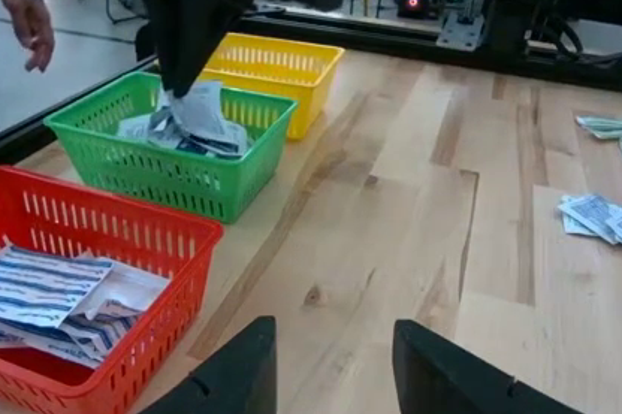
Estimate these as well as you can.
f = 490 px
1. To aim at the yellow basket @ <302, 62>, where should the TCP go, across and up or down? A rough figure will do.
That's 5 millimetres to the left and 72 millimetres up.
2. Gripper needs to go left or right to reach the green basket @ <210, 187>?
The green basket @ <210, 187>? left.
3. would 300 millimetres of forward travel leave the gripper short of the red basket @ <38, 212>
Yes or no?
no
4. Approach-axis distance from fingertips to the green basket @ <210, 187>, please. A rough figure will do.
219 millimetres along the approach axis.
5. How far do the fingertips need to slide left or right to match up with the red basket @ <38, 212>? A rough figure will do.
Probably 164 millimetres to the left.
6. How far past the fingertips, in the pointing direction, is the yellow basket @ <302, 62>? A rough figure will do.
Roughly 442 millimetres ahead of the tips.
